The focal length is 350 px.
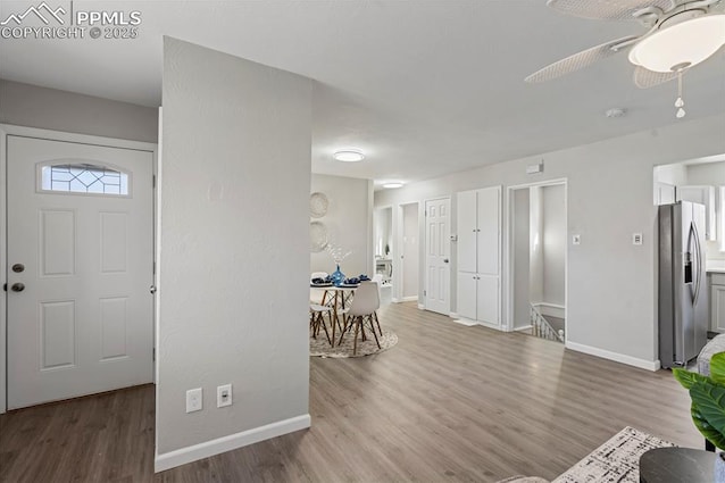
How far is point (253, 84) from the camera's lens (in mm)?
2295

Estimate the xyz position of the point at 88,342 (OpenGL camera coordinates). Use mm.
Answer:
(-2263, -833, -2910)

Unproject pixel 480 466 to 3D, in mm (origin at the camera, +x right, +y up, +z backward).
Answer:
(684, -1309, -2055)

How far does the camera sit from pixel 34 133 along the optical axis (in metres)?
2.70

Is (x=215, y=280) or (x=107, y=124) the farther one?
(x=107, y=124)

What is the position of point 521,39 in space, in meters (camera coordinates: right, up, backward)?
(0.92, 1.17, -2.04)

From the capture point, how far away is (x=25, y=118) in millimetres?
2668

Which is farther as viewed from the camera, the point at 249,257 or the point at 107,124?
the point at 107,124

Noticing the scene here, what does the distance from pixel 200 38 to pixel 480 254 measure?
15.8 ft

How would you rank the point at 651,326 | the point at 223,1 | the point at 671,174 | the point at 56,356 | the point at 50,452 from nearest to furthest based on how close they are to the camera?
the point at 223,1
the point at 50,452
the point at 56,356
the point at 651,326
the point at 671,174

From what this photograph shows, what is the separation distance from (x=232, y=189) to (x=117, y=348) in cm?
196

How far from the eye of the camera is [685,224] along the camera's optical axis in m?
3.59

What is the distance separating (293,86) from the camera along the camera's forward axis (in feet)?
8.07

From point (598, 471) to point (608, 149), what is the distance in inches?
138

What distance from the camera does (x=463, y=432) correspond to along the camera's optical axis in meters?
2.42

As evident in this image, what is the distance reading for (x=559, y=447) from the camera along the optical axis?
7.35 ft

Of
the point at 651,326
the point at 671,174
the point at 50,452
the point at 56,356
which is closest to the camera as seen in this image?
the point at 50,452

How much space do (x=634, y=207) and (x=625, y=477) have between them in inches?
121

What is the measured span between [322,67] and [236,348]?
192 cm

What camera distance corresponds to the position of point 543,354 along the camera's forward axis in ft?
13.8

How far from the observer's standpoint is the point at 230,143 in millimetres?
2210

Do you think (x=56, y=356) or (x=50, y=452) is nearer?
(x=50, y=452)

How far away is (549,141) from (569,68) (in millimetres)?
2881
